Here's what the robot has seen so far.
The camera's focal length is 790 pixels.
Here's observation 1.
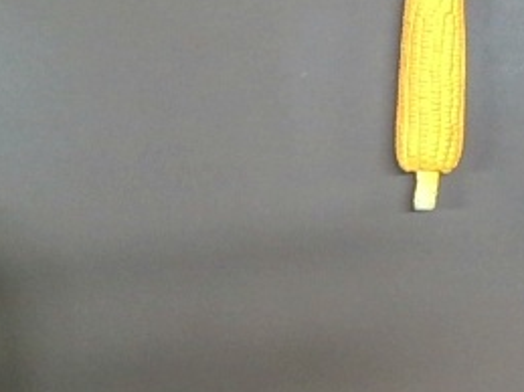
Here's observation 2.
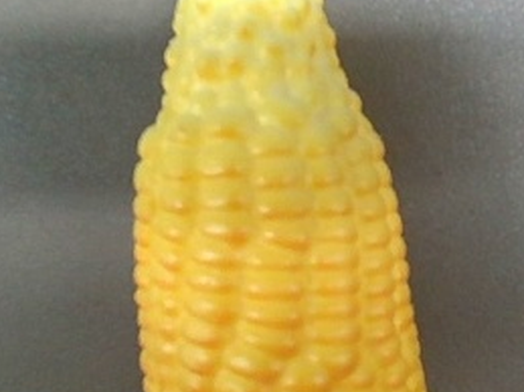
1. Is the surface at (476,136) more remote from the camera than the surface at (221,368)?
yes
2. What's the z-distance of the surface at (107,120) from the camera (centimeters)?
15.1
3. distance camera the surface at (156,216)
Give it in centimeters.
11.6
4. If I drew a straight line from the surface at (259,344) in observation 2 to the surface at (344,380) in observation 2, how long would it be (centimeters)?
1.3
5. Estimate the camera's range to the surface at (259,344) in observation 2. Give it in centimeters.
11.0
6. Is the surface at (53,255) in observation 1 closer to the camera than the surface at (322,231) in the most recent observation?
no
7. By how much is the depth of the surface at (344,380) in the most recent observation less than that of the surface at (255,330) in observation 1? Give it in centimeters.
53.1
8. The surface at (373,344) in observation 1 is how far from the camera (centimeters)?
62.2
